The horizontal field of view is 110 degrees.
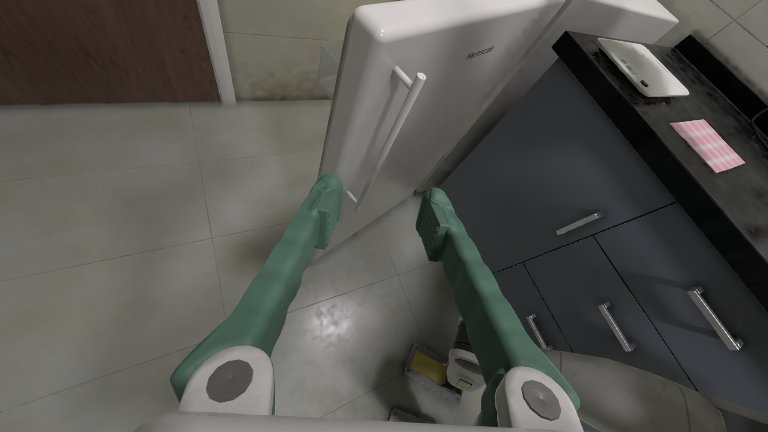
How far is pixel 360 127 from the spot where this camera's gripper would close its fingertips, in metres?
0.255

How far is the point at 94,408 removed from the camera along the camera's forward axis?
2.192 ft

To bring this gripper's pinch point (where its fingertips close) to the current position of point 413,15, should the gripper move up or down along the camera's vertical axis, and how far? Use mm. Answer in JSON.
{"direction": "up", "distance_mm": 222}

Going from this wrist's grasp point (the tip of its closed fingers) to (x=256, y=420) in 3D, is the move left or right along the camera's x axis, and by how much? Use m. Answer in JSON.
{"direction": "left", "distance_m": 0.021}

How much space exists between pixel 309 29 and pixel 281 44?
124mm

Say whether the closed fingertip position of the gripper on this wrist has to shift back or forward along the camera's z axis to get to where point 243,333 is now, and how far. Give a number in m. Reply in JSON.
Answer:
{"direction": "back", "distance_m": 0.102}

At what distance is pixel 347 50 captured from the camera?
317 millimetres

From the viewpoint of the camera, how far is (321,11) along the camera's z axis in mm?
998

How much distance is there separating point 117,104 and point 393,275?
1237 mm

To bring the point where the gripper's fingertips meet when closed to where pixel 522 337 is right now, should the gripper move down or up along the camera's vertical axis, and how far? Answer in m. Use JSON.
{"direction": "down", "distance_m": 0.047}

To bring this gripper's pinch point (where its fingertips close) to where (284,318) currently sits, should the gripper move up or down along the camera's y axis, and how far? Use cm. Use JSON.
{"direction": "down", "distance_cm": 4.5}

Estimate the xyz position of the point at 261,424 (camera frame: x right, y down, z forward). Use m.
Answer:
(-0.022, 0.037, 0.048)

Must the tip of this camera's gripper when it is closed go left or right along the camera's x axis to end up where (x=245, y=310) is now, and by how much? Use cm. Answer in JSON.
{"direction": "left", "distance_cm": 4.0}

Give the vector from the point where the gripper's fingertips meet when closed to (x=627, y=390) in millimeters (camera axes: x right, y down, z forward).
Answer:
(374, 274, 236)

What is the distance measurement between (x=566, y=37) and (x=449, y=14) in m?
0.427

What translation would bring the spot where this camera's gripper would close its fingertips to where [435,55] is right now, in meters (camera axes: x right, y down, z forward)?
(0.074, -0.217, 0.201)

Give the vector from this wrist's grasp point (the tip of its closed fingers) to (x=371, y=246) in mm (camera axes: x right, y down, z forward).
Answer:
(-49, 131, 921)

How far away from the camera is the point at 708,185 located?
47.0 centimetres

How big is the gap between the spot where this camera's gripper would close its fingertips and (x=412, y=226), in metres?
1.036

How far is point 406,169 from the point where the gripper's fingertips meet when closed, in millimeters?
629
